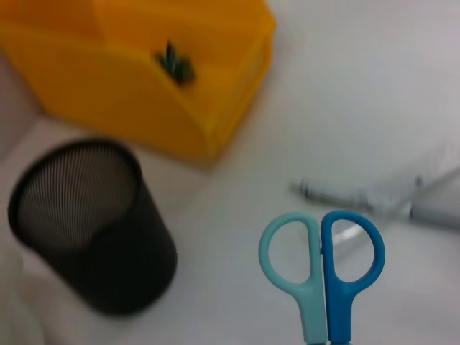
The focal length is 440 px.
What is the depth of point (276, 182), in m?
0.376
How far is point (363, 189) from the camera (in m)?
0.359
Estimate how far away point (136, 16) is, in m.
0.450
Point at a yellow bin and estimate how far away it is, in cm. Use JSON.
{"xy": [144, 108], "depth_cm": 35.3}
